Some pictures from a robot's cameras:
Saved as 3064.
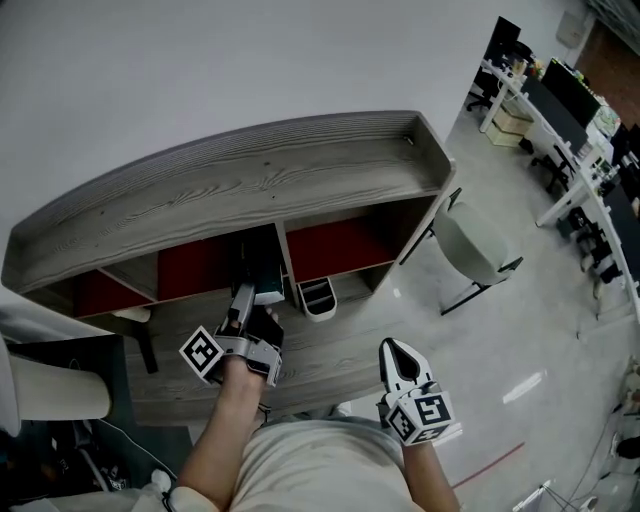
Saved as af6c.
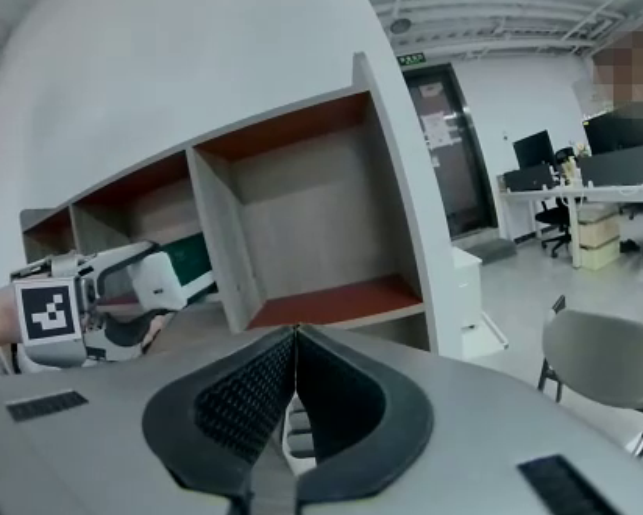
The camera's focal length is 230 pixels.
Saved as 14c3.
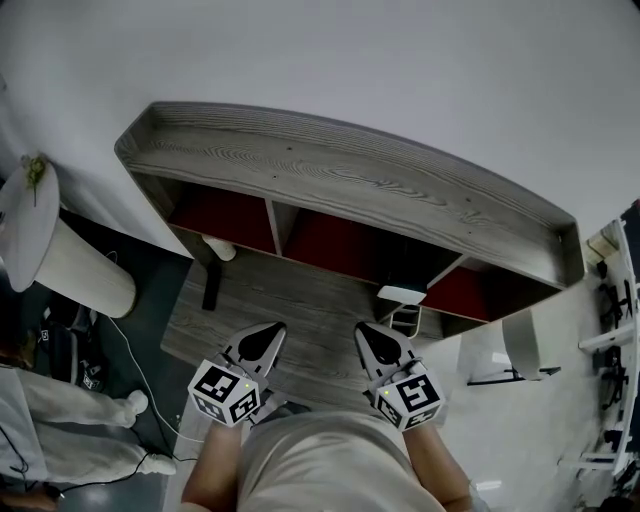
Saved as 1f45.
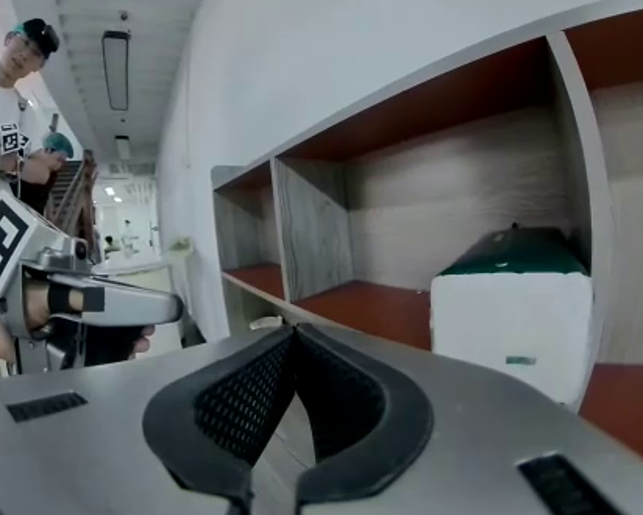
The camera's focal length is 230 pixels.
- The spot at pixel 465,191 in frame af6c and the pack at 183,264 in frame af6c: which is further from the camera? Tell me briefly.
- The farther one is the spot at pixel 465,191 in frame af6c.
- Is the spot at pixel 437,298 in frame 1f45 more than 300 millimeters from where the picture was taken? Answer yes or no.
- No
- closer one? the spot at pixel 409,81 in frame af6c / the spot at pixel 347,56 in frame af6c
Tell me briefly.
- It's the spot at pixel 347,56 in frame af6c.
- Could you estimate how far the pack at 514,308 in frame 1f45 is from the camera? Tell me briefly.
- Its depth is about 105 millimeters.
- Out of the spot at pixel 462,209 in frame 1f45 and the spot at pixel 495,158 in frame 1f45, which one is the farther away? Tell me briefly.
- Looks like the spot at pixel 462,209 in frame 1f45.
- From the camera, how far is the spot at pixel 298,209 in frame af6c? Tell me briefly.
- Roughly 403 millimeters from the viewpoint.
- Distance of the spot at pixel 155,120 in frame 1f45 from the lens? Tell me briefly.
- Roughly 2005 millimeters.
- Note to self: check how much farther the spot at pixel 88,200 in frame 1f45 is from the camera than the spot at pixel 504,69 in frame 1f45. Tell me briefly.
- About 2186 millimeters further away.
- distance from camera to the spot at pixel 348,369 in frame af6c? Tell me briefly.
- 83 millimeters from the camera.
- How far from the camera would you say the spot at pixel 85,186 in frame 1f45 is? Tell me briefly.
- That's 2242 millimeters.
